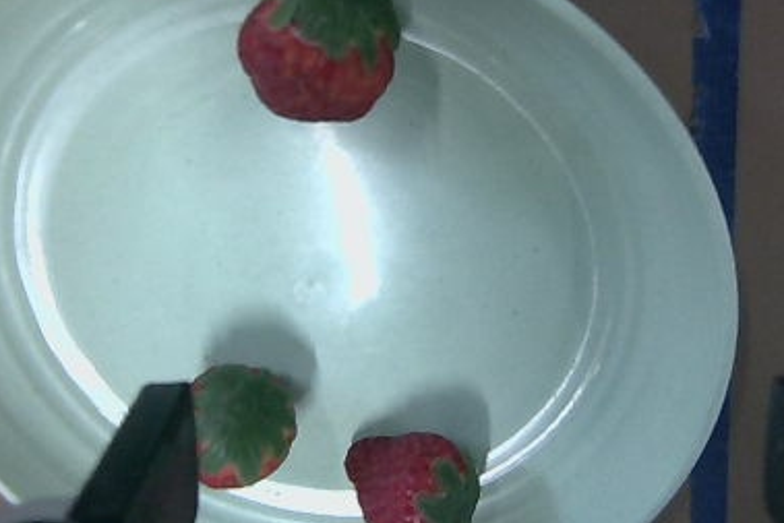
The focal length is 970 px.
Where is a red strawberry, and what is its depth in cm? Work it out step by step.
Location: (418, 486)
Opposite edges: (365, 513), (474, 470)
Size in pixels = sqrt((474 - 365)^2 + (513 - 470)^2) = 117 px
Actual size: about 3.0 cm
Depth = focal length * actual size / size in pixels = 970 * 3.0 / 117 = 24.9 cm
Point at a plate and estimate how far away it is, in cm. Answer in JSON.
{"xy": [487, 263], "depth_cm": 23.1}
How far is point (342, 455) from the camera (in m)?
0.260
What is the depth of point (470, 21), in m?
0.198
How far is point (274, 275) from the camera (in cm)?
23.9
